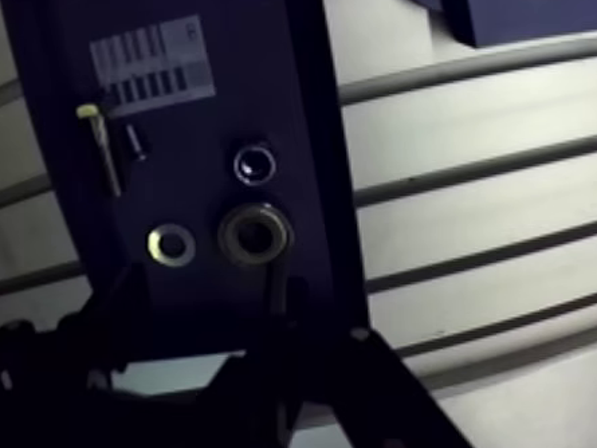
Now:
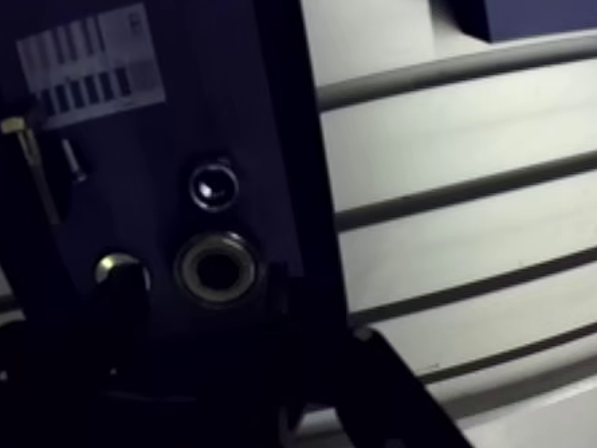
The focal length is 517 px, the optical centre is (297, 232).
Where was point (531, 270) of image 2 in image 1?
[523, 246]
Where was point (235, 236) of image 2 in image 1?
[270, 207]
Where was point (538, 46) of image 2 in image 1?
[521, 51]
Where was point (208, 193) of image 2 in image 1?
[249, 171]
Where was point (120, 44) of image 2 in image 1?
[178, 48]
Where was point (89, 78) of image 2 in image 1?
[151, 75]
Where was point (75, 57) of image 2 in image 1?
[140, 57]
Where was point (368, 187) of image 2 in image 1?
[380, 169]
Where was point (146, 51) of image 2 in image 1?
[200, 54]
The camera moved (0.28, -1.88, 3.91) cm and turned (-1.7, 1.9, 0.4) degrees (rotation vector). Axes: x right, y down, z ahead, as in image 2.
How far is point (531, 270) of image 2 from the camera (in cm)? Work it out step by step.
Same point in image 1: (523, 246)
Lens distortion: too large to triangulate
Depth by eye ≈ 22.3 cm
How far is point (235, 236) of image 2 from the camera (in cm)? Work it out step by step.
Same point in image 1: (270, 207)
Lens distortion: small
Without the rotation = (270, 207) rotated by (1.7, -1.9, -0.4) degrees = (252, 192)
Shift in y = 192 − 236 = -44 px
Pixels from centre = 192 − 232 = -40 px
Depth = (focal length × move down − pixels from centre × move ahead) / shift = (517 × (-1.88) − (-40) × 3.91) / (-44) = (-971.96 − (-156.4)) / (-44) = -815.56 / (-44) = 18.5 cm
